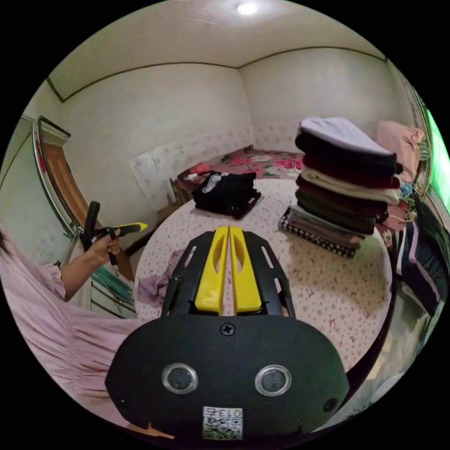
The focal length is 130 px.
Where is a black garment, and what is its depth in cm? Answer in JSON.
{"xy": [228, 194], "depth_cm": 66.7}
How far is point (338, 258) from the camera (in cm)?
39.2
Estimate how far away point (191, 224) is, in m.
0.757
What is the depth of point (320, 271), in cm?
38.2
